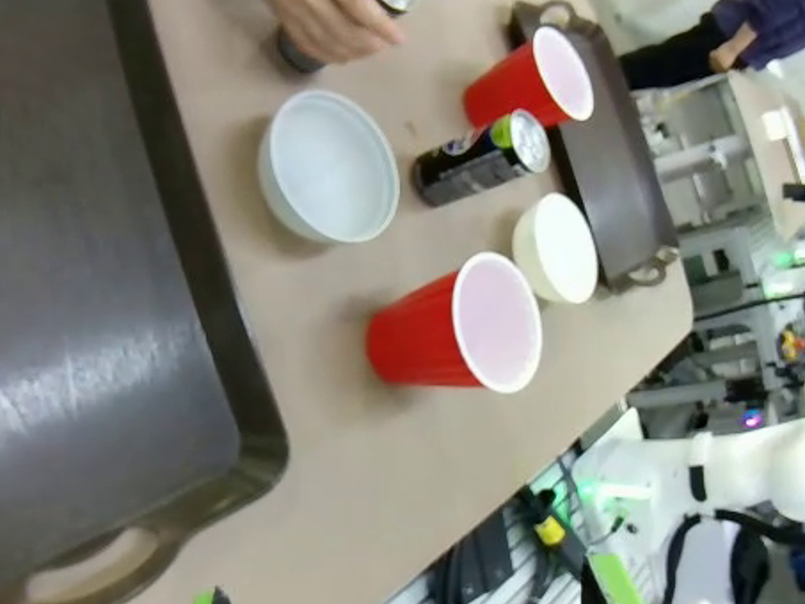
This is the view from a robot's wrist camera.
The can at [480, 160] is roughly 4.7 centimeters across.
The direct distance between the can at [480, 160] and the bowl at [327, 164] works out to 12.2 centimeters.
In this photo, of the red cup at [544, 79] and the bowl at [327, 164], the one closer to the camera is the bowl.
